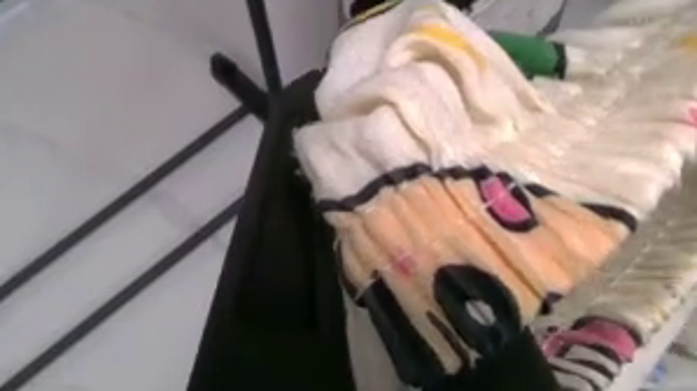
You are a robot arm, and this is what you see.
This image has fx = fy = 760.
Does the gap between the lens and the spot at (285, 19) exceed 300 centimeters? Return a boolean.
false
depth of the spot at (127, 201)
Roughly 122.8 centimeters.
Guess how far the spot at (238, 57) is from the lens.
Estimated at 137.4 centimeters.
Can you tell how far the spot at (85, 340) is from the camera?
Approximately 111.4 centimeters.
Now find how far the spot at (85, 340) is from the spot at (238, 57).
I'd say 57.2 centimeters.
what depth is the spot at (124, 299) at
Maybe 114.2 centimeters.
